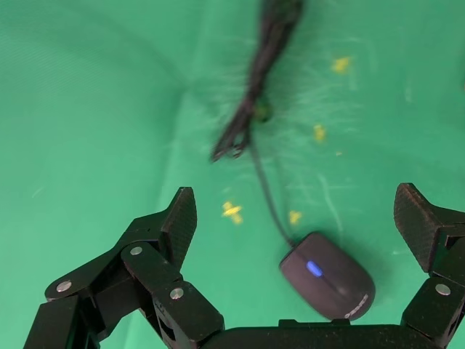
1. Give me the width of the mouse at (328,276), please. I need it in centimeters.
5.9 centimeters
